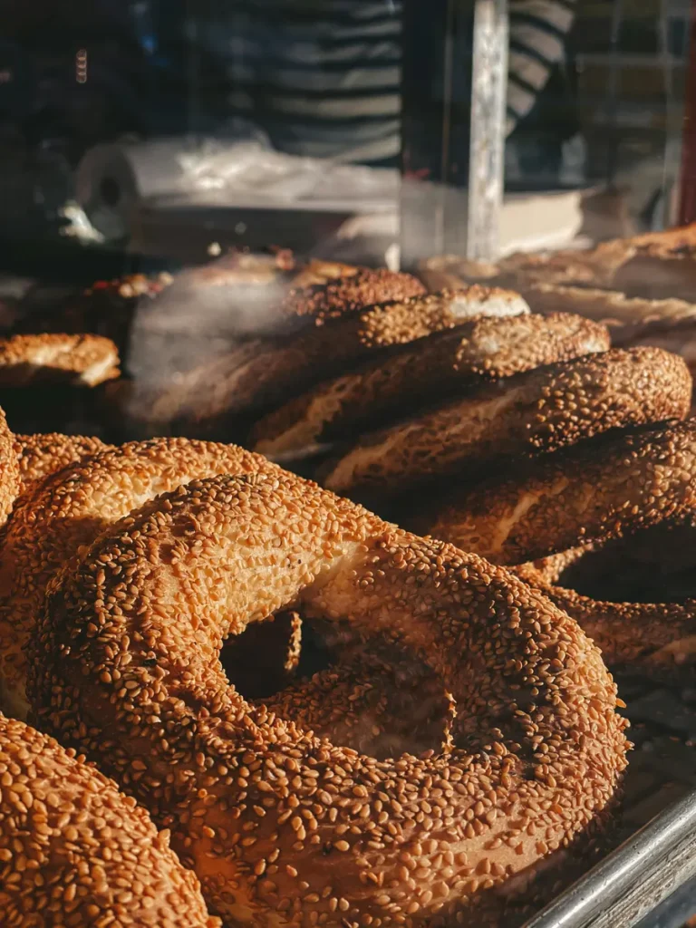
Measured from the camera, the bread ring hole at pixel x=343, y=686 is 0.302 m away.
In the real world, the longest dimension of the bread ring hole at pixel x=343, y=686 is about 0.050 m.
